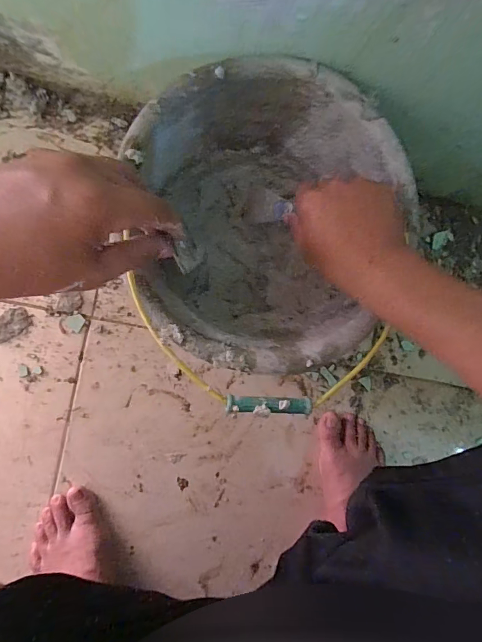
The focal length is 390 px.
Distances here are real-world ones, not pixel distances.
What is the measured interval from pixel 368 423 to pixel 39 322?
1.570ft

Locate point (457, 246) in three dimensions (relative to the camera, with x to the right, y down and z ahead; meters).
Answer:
(0.326, -0.113, 0.589)

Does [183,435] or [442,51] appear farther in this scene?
[183,435]

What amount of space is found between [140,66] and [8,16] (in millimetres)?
132

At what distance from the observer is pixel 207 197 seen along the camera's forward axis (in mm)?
511

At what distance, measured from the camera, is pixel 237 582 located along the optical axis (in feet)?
1.771

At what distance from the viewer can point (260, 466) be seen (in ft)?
1.798

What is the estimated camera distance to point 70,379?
51.4 cm

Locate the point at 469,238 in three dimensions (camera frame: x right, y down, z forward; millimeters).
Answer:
(346, -124, 590)

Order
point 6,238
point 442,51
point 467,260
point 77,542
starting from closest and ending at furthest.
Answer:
point 6,238 < point 442,51 < point 77,542 < point 467,260

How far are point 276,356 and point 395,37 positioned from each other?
0.930 feet

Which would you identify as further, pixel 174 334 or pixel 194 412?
pixel 194 412

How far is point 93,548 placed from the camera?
487 mm

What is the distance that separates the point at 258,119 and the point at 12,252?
318 millimetres

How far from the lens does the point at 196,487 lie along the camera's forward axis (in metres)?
0.536

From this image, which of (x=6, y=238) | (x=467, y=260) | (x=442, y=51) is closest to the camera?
(x=6, y=238)

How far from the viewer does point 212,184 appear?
50.7 centimetres

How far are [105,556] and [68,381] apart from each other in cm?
22.8

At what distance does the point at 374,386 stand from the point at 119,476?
1.244ft

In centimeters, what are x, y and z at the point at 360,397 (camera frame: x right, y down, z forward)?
(17.4, 11.1, 57.0)

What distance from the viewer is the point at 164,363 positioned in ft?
1.744

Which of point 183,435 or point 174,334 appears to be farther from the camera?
point 183,435

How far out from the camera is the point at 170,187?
1.433 ft
